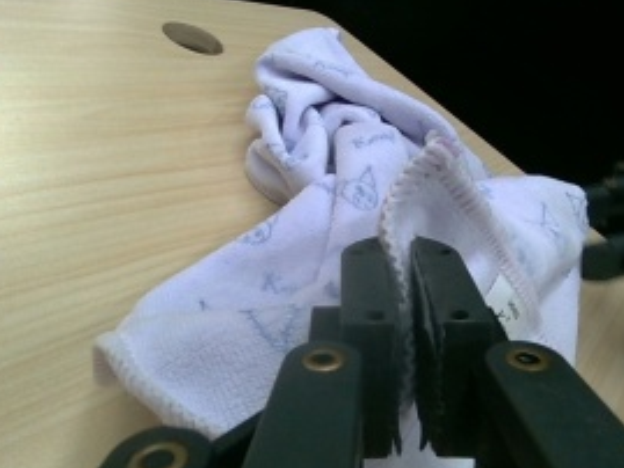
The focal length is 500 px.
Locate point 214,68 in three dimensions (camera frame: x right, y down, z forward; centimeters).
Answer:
(-7.4, -12.7, 39.3)

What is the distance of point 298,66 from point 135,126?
114mm

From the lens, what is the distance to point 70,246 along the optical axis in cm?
21.8

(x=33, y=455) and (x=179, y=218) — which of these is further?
(x=179, y=218)

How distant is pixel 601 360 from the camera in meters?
0.317

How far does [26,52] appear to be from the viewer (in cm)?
30.8

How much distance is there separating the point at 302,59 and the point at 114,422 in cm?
25.8

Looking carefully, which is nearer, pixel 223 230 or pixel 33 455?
pixel 33 455

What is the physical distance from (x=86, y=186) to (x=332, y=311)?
197mm

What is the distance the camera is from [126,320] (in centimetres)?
18.9

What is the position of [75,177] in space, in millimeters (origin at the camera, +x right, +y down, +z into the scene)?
(-113, -27, 248)

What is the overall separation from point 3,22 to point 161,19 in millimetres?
125

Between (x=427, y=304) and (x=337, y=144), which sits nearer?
(x=427, y=304)

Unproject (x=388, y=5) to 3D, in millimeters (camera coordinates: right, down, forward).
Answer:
(163, -483, 1062)

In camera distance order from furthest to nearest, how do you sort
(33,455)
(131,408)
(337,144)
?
(337,144) > (131,408) > (33,455)

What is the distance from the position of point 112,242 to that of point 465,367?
0.623ft

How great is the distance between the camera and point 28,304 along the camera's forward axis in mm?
191

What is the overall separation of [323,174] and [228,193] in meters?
0.057

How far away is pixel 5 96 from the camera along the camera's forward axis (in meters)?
0.272

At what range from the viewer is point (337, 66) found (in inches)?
13.79

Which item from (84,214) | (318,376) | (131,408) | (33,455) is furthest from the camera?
(84,214)

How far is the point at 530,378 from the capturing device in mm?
63

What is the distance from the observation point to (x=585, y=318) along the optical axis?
0.348m
